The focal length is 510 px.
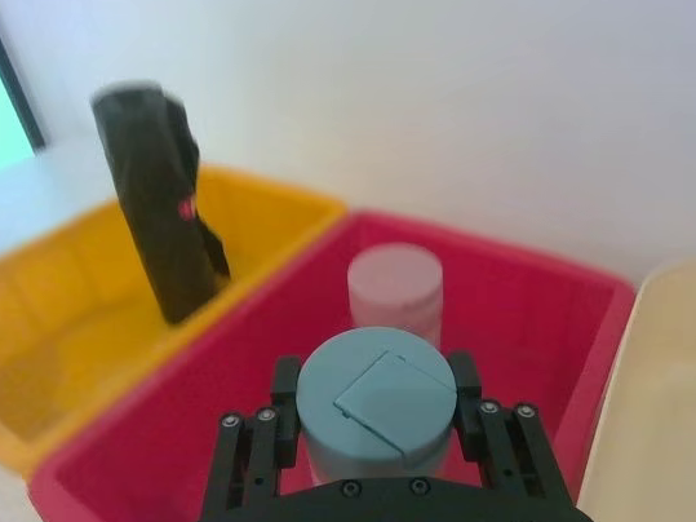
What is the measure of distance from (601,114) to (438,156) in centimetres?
12.2

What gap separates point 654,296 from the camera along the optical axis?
26.2 centimetres

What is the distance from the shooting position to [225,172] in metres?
0.405

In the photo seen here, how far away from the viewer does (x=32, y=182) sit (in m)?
0.581

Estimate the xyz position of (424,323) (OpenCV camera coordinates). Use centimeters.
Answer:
(3.8, 3.2, 25.5)

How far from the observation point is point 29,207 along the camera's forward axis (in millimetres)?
534

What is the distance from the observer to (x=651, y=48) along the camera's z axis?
0.265 metres

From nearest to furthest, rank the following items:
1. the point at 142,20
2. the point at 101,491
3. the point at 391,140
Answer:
the point at 101,491, the point at 391,140, the point at 142,20

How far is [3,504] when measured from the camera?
0.264 metres

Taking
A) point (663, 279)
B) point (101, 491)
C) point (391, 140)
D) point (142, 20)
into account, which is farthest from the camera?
point (142, 20)

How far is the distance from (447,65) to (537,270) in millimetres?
158

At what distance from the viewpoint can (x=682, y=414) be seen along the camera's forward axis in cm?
27.1

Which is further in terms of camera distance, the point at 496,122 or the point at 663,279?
the point at 496,122

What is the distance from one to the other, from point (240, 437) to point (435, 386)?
59 millimetres

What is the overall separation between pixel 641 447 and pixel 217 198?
33.4 centimetres

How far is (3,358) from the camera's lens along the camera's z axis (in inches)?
13.48

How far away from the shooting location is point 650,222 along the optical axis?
318mm

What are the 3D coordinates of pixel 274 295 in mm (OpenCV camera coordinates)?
(-41, 19, 285)

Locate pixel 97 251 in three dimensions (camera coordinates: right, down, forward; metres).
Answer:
(-0.185, -0.007, 0.377)

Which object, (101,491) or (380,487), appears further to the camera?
(101,491)

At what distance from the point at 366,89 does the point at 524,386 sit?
249mm

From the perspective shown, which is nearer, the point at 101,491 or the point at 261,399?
the point at 101,491
